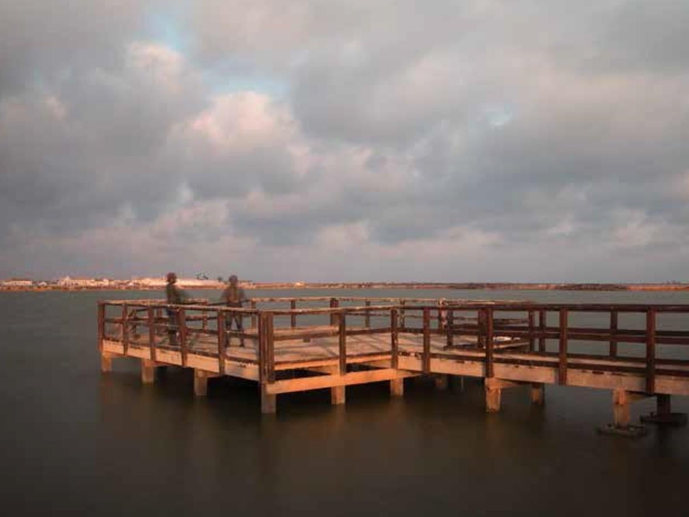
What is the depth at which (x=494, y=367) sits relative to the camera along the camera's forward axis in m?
11.8

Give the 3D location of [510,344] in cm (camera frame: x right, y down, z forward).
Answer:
(362, 188, 1404)

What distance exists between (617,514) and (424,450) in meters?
3.36

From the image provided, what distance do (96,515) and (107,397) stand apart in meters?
7.92

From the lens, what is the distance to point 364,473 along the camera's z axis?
911 cm

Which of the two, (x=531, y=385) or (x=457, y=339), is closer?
(x=531, y=385)

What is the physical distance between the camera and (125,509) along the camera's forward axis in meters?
7.81

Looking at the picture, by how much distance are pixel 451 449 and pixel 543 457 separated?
4.65 feet

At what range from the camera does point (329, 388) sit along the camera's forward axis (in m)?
14.7

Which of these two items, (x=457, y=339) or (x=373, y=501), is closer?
(x=373, y=501)

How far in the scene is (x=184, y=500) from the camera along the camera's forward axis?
813 centimetres

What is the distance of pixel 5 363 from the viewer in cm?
2260

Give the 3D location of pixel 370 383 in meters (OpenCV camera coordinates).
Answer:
(0.63, 3.02, 15.38)

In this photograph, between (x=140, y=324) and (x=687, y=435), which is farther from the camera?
(x=140, y=324)

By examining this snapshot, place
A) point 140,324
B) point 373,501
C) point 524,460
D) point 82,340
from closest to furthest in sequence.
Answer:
point 373,501
point 524,460
point 140,324
point 82,340

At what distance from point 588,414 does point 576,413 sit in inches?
9.2

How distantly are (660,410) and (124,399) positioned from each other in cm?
1129

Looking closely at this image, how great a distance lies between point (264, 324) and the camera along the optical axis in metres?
11.5

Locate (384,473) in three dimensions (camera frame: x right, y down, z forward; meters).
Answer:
(0.57, 3.05, 9.09)

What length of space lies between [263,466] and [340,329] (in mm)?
3313

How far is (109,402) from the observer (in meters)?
14.5

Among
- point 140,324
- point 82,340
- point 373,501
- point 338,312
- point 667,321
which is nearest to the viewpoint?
point 373,501

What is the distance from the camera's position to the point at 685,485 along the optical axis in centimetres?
857
